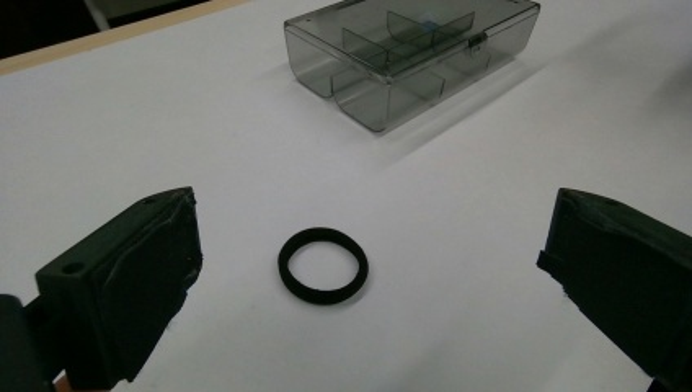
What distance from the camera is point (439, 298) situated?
0.177 metres

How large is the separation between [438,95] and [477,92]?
39 mm

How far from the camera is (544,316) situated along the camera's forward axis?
17.0 centimetres

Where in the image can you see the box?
[408,56]

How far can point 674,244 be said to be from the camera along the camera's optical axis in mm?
65

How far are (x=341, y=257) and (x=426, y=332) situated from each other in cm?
5.8

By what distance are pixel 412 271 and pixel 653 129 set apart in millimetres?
225

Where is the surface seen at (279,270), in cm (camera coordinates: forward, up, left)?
(18.3, -3.8, 3.4)

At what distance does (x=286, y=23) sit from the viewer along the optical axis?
283 mm

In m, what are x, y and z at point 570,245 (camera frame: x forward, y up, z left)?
(0.082, -0.011, -0.052)

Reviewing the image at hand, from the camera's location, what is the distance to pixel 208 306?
0.177 meters

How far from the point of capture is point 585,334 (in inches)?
6.45

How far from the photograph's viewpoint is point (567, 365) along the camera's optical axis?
0.509ft

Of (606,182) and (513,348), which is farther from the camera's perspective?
(606,182)

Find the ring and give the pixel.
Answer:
(322,265)

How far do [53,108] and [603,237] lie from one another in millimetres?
383

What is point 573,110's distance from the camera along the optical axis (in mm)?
278

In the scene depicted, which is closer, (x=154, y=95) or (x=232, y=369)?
(x=232, y=369)

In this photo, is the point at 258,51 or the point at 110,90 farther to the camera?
the point at 258,51
